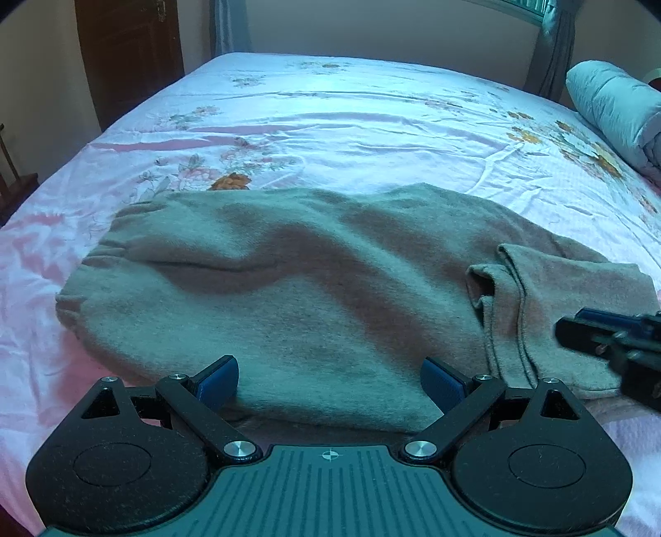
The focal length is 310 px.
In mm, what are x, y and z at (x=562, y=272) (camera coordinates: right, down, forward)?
(222, -13, 236)

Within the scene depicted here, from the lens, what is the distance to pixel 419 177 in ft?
1.157

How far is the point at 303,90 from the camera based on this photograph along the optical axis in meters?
0.590

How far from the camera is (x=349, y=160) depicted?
1.233ft

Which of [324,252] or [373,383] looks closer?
[373,383]

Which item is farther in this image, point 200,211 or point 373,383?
point 200,211

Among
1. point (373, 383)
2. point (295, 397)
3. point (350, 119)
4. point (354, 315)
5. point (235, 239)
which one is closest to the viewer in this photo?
point (295, 397)

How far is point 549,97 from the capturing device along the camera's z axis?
3.653ft

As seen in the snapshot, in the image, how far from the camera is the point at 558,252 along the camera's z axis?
258mm

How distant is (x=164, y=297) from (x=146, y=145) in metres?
0.387

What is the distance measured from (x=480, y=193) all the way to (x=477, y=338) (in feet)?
0.737

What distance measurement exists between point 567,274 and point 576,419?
0.241 meters

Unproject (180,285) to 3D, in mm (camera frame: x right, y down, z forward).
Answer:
(-113, -1, 213)

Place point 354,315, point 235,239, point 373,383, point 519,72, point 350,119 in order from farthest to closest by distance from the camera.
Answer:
point 519,72
point 350,119
point 235,239
point 354,315
point 373,383

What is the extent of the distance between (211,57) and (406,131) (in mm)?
1405

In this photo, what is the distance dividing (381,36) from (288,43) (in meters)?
0.481

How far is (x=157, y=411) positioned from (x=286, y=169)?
1.103 feet

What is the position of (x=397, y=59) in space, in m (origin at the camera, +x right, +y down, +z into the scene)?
(0.339, -1.156, 1.235)

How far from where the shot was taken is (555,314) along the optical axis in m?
0.208

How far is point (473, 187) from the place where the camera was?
1.134ft

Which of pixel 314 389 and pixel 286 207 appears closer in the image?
pixel 314 389

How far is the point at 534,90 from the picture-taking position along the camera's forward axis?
115.8 cm

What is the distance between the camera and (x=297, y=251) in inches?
8.93
